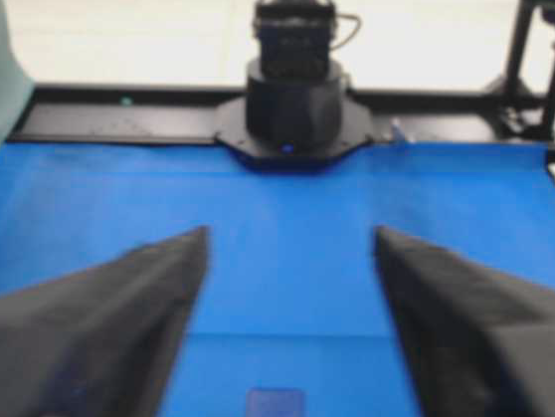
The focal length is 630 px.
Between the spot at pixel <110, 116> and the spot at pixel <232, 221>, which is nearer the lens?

the spot at pixel <232, 221>

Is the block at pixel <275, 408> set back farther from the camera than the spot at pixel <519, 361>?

yes

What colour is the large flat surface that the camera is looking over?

Bright blue

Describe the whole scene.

Two dark, blurry gripper fingers reach in from the lower left and right over a bright blue work surface. A small purplish square block sits between them near the bottom of the view. At the back, a black cylindrical piece of equipment stands on a dark mounting plate, with a pale area behind it.

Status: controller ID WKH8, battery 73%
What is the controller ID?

WKH8

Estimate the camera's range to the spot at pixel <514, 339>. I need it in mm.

about 89 mm

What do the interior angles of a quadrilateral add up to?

The interior angles of a quadrilateral add up to 360 degrees.

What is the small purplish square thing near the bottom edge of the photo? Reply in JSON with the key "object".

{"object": "block"}

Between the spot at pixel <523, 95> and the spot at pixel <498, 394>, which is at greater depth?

the spot at pixel <523, 95>

